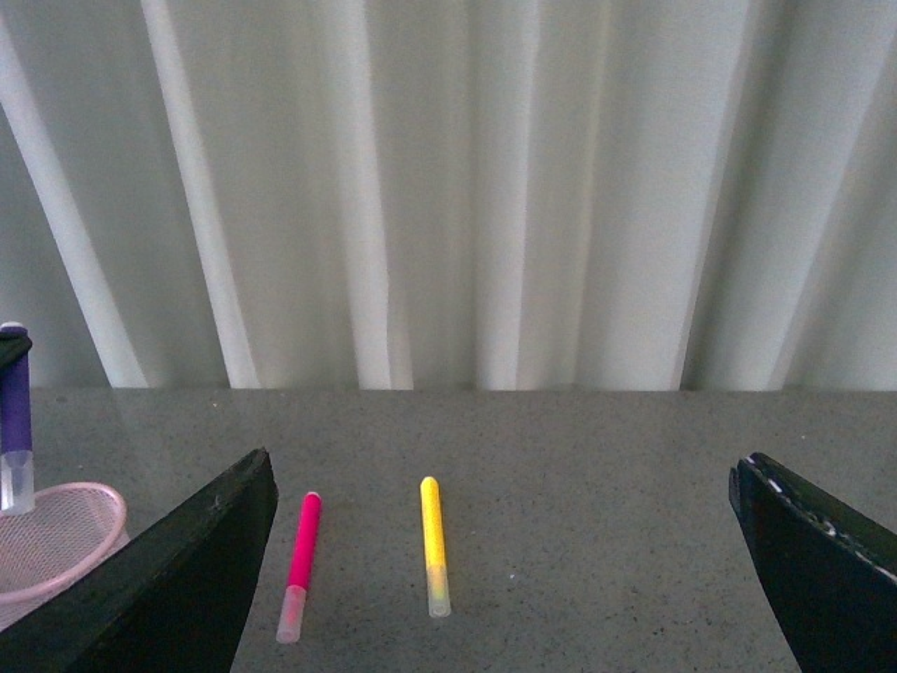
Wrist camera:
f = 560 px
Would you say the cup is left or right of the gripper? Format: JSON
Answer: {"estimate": "left"}
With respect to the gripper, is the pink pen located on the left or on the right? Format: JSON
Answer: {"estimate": "left"}
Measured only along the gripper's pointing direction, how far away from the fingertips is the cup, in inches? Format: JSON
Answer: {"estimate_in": 7.4}
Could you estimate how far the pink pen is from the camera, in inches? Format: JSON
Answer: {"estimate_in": 16.9}
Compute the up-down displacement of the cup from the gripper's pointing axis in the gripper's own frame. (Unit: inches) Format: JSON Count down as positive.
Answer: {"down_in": 9.6}
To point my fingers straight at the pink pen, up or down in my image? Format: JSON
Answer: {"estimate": "down"}
